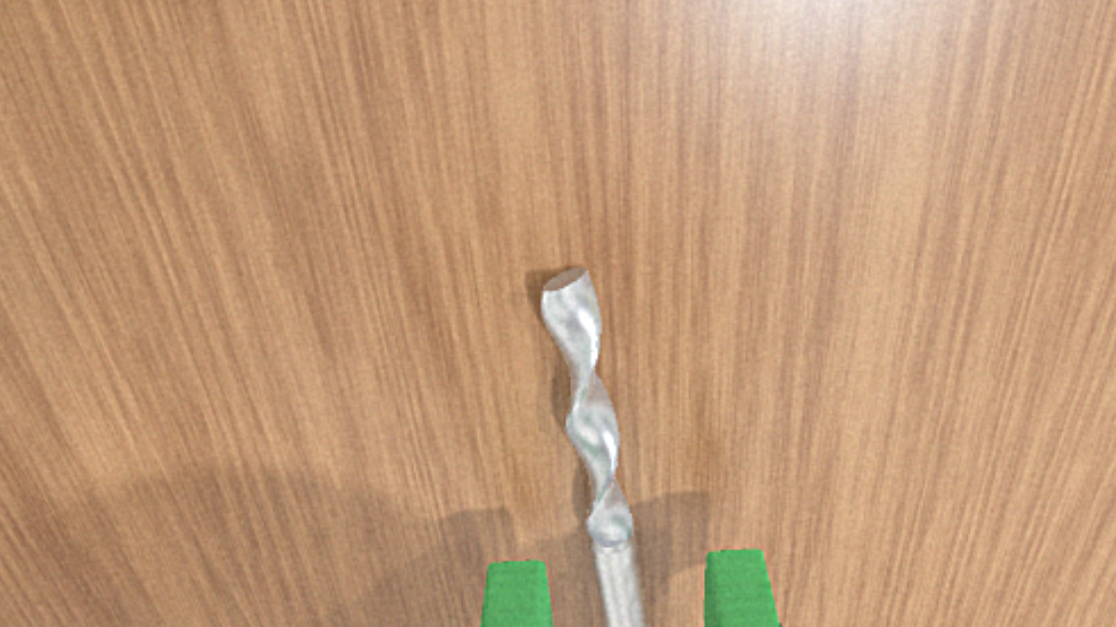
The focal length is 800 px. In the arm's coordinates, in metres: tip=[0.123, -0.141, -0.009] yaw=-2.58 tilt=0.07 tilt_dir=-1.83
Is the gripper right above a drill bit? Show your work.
Drill bit: pixel (610, 503)
Spot straight below the gripper: (623, 560)
Error right in the image ~ -0.001 m
Error up in the image ~ 0.011 m
Image right, in the arm's axes = (cos(yaw), sin(yaw)) = (cos(-2.58), sin(-2.58)) = (-0.846, -0.533)
Image up, in the arm's axes = (-sin(yaw), cos(yaw)) = (0.533, -0.846)
Move = error right * image right + error up * image up = -0.001 * (-0.846, -0.533) + 0.011 * (0.533, -0.846) = (0.007, -0.009) m
Target = tip + move = (0.123, -0.141) + (0.007, -0.009) = (0.130, -0.150) m
Distance to move = sqrt(0.007**2 + (-0.009)**2) = 0.011 m
Lined up (within 0.02 m)? 0.011 < 0.02, so yes
